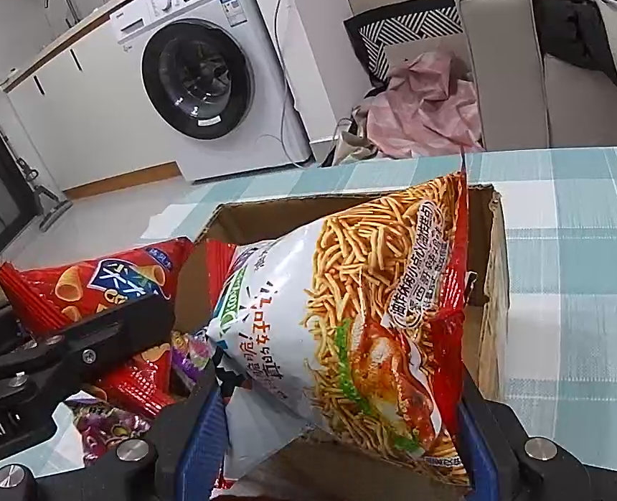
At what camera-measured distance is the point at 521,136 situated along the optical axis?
3.694 ft

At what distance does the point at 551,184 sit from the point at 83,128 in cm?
242.2

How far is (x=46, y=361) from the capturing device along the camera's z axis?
0.385ft

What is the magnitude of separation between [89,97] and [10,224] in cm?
102.8

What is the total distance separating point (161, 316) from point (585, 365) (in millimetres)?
240

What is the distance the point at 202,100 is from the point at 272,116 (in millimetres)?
325

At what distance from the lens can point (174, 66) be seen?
161.6 centimetres

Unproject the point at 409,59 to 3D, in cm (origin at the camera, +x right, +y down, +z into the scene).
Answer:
(44.6, -86.6, 182.7)

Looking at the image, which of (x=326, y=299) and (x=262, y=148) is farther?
(x=262, y=148)

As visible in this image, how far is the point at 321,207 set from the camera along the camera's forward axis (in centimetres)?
27.8

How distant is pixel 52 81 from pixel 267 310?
2.587 meters

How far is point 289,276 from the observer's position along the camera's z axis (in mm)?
92

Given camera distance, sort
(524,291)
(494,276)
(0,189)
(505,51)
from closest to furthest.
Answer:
(494,276)
(524,291)
(505,51)
(0,189)

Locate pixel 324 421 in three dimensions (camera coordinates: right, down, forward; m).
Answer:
(0.003, 0.037, 0.091)

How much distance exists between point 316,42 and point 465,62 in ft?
2.370

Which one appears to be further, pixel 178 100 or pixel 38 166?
pixel 38 166

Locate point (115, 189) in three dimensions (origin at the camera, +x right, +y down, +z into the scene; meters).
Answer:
(-1.154, -0.365, 2.430)

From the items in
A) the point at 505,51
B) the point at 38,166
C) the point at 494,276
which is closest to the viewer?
the point at 494,276

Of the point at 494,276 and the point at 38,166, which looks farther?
the point at 38,166

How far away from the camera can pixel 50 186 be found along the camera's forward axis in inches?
102.06

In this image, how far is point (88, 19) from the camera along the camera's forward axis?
1.653 m

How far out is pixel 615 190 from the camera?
0.331m

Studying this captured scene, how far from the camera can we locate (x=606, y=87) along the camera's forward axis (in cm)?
88.1
